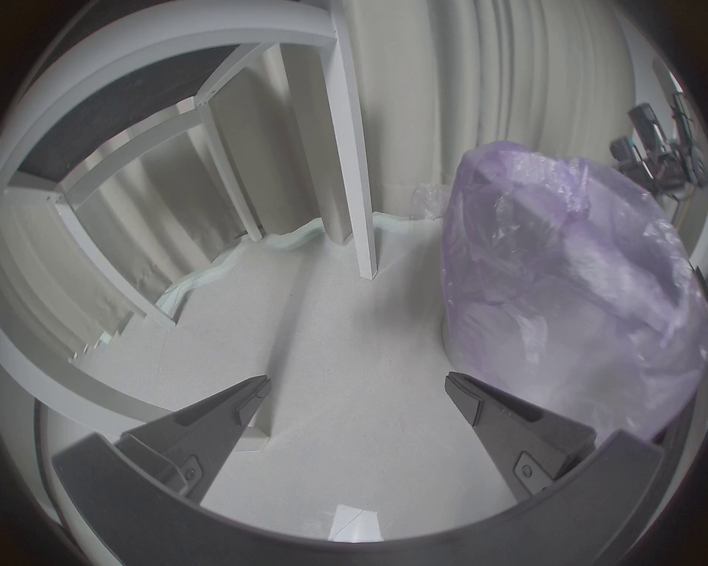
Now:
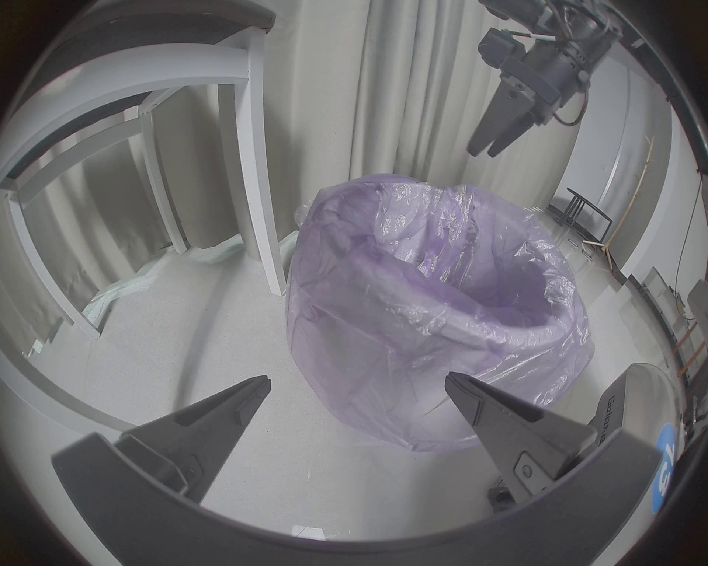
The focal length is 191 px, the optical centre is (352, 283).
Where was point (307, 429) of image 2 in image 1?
[410, 423]
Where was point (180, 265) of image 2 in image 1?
[257, 253]
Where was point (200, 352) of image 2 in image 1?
[289, 339]
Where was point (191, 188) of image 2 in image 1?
[265, 173]
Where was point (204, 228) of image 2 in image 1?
[281, 214]
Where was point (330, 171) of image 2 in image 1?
[413, 145]
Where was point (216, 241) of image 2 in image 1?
[294, 226]
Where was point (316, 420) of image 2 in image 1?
[419, 414]
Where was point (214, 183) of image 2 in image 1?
[288, 166]
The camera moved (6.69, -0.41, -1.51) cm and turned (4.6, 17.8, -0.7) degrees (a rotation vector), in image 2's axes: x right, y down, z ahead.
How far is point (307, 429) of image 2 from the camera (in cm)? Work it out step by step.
In image 1: (410, 423)
Lens distortion: too large to triangulate
Depth by eye ≈ 21.2 cm
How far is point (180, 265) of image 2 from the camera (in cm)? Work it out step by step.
In image 1: (257, 253)
Lens distortion: too large to triangulate
Depth by eye ≈ 40.7 cm
